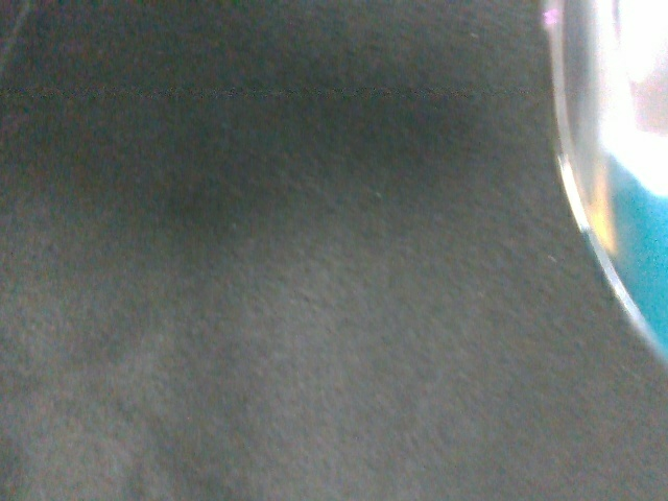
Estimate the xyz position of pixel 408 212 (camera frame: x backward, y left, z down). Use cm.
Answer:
(-16.6, -1.9, -1.0)

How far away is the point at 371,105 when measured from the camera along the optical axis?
6.52 inches

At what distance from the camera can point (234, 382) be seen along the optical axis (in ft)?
0.553

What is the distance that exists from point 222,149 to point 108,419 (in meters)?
0.078

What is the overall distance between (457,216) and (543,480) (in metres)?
0.072

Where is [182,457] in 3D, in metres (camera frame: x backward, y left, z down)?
(-0.169, 0.041, 0.055)

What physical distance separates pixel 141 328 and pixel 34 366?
0.099ft

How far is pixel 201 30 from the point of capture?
0.547 feet

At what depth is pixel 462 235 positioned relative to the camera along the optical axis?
0.165 m

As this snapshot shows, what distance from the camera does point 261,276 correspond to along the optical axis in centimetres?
16.8

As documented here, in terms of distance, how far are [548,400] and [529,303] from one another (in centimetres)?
2.6

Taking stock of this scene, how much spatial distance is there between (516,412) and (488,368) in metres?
0.013

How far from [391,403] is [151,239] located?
0.077m

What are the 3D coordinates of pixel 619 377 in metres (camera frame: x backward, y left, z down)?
(-0.165, -0.073, 0.032)

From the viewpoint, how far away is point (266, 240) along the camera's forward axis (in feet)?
0.549

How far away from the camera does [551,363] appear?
16.5cm

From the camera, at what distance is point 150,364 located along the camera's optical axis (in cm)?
16.9

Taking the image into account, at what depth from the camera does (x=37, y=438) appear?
17.1cm
